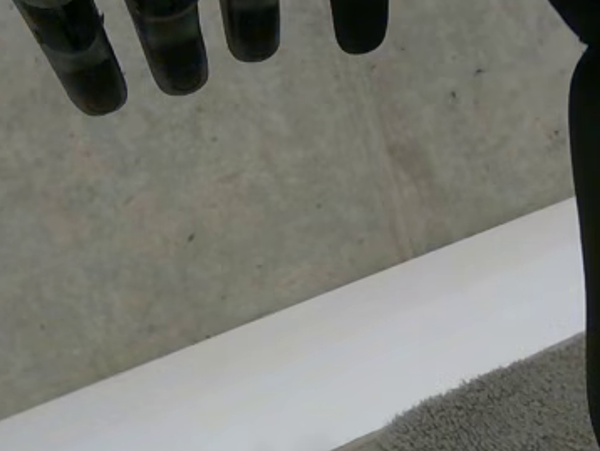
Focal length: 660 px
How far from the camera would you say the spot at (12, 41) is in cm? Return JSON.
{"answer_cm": 61.8}
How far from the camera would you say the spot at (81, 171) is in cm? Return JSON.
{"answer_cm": 63.6}
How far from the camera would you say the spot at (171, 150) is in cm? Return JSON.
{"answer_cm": 65.2}
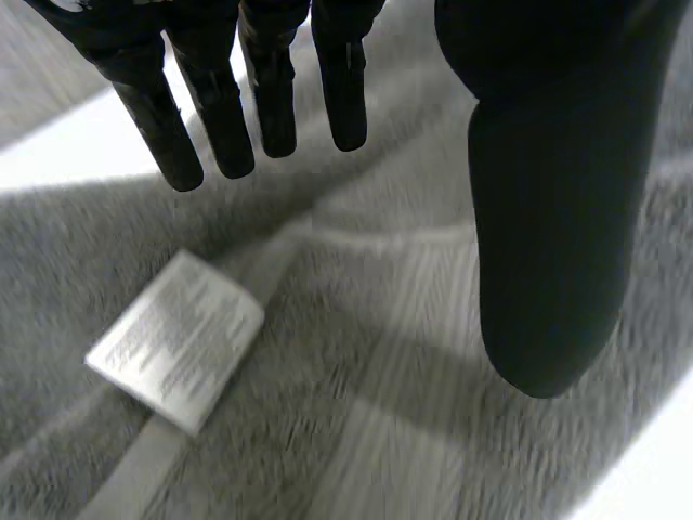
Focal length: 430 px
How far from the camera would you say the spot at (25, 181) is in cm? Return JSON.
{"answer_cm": 42.5}
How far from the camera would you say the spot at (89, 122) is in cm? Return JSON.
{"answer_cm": 50.1}
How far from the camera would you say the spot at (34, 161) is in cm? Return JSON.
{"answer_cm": 45.8}
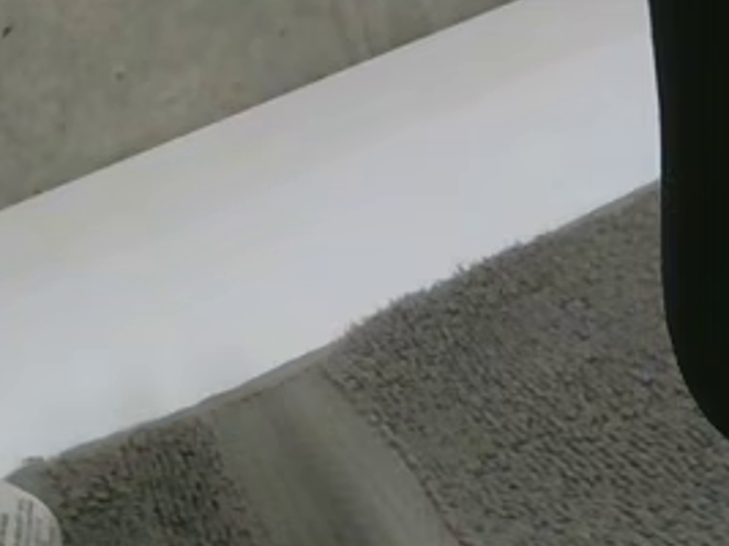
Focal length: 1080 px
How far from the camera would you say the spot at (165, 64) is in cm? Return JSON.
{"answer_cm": 65.9}
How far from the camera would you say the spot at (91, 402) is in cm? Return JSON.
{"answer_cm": 41.0}
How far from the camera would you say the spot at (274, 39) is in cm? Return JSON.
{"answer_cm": 68.1}
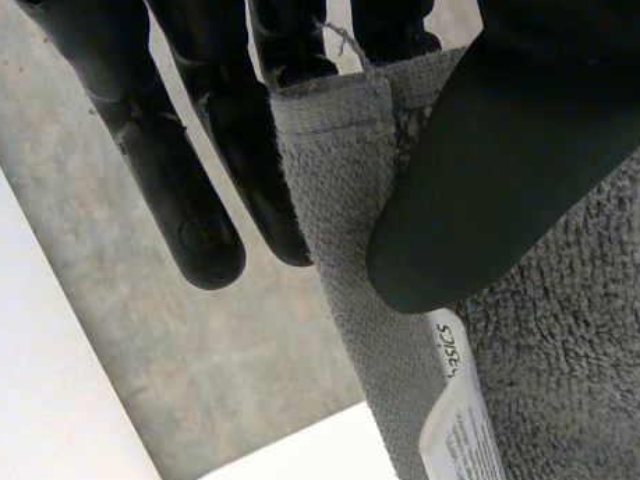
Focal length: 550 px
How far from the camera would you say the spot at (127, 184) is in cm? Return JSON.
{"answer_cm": 69.2}
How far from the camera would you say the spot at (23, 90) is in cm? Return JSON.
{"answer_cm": 68.0}
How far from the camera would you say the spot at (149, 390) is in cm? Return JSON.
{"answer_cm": 70.7}
